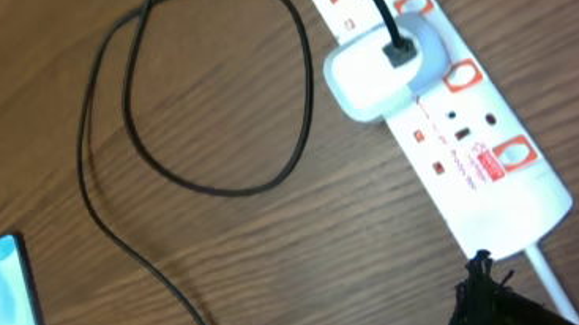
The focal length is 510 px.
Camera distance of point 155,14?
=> It's 16.8in away.
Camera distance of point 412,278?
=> It's 14.1in away.
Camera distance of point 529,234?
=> It's 12.4in away.
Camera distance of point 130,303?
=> It's 16.9in away.
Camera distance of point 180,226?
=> It's 16.4in away.
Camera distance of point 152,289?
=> It's 16.6in away.
